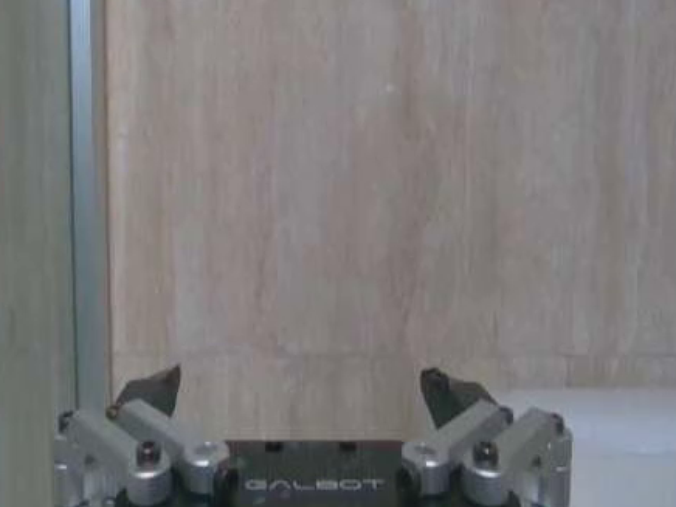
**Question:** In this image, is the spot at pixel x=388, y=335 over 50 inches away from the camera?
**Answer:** No.

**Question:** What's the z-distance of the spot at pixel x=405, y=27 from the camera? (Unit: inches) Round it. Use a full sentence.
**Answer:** The range from the camera to the spot at pixel x=405, y=27 is 23 inches.

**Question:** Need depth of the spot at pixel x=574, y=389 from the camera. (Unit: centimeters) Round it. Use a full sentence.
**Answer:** Relative to the camera, the spot at pixel x=574, y=389 sits at a depth of 60 centimeters.

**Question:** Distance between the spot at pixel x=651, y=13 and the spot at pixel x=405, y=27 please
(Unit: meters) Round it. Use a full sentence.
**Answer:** The spot at pixel x=651, y=13 and the spot at pixel x=405, y=27 are 0.29 meters apart.

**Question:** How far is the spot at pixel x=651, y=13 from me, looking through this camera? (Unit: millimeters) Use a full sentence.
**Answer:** The distance from the camera to the spot at pixel x=651, y=13 is 627 millimeters.

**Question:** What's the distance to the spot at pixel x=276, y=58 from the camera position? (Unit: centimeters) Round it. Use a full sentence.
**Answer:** The depth of the spot at pixel x=276, y=58 is 59 centimeters.

